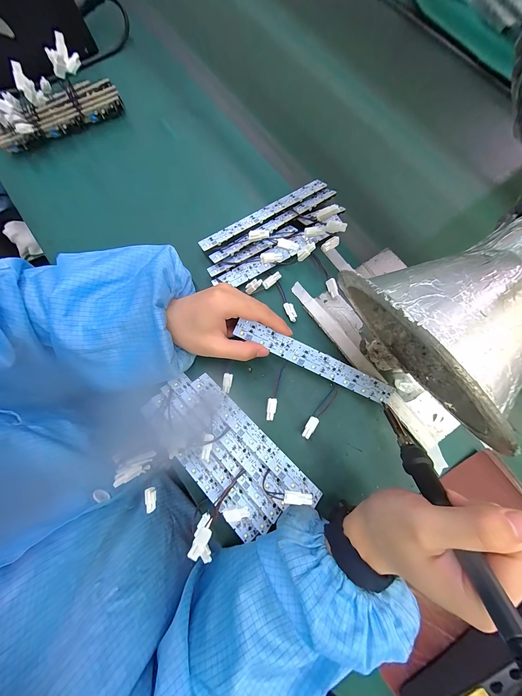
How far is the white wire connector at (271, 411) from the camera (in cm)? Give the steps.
Opposite edges: (272, 397), (269, 421)
Actual size ≈ 2.8 cm
Size in pixels = √((272 - 269)² + (421 - 397)²) = 24 px
Focal length ≈ 250 px
Distance = focal length × actual size / size in pixels = 250 × 2.8 / 24 = 29.2 cm
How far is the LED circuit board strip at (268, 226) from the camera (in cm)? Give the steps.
Opposite edges: (209, 258), (331, 190)
Actual size ≈ 18.7 cm
Size in pixels = √((331 - 209)² + (258 - 190)²) = 140 px
Distance = focal length × actual size / size in pixels = 250 × 18.7 / 140 = 33.4 cm
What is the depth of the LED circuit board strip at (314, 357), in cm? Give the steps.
Opposite edges: (236, 324), (389, 397)
Actual size ≈ 18.9 cm
Size in pixels = √((389 - 236)² + (397 - 324)²) = 170 px
Distance = focal length × actual size / size in pixels = 250 × 18.9 / 170 = 27.8 cm
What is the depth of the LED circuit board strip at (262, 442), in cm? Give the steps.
Opposite edges: (194, 380), (314, 505)
Actual size ≈ 20.0 cm
Size in pixels = √((314 - 194)² + (505 - 380)²) = 173 px
Distance = focal length × actual size / size in pixels = 250 × 20.0 / 173 = 28.9 cm
